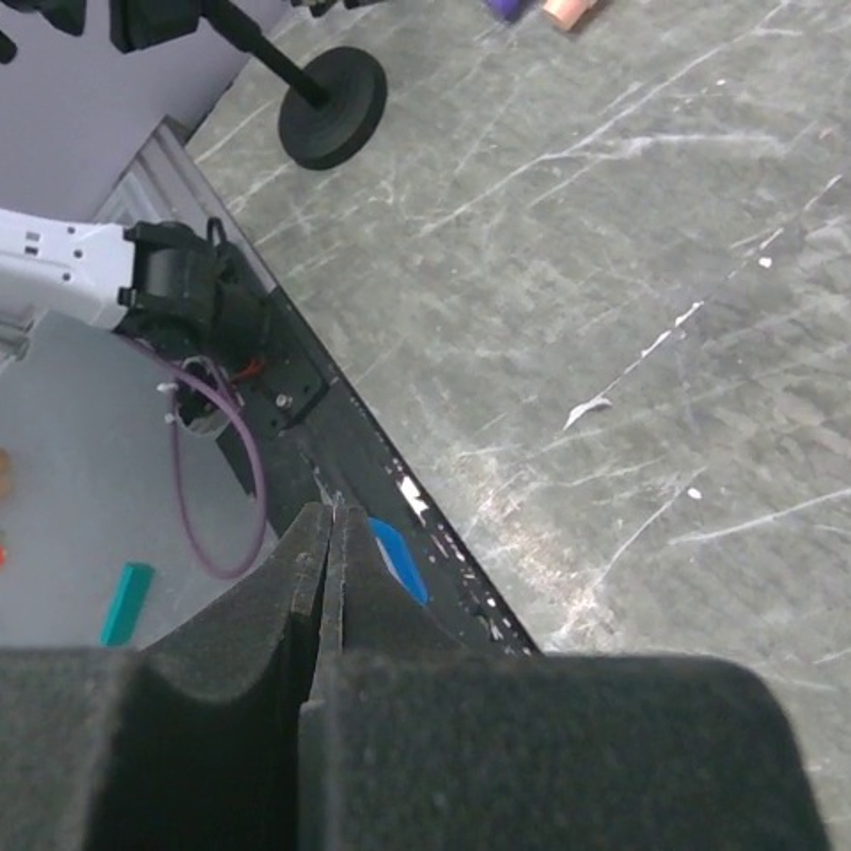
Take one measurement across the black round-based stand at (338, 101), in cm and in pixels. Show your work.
True size ≈ 10.7 cm
Edge pixels: (298, 162), (370, 54)
Size in pixels = sqrt((370 - 298)^2 + (162 - 54)^2) = 130 px
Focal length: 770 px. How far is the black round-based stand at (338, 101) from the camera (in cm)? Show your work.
Distance = focal length * true size / size in pixels = 770 * 10.7 / 130 = 63.4 cm
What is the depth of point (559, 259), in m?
0.526
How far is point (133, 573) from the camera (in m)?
0.674
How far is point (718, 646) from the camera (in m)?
0.425
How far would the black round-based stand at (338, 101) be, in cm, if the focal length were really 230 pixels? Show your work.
Distance = focal length * true size / size in pixels = 230 * 10.7 / 130 = 18.9 cm
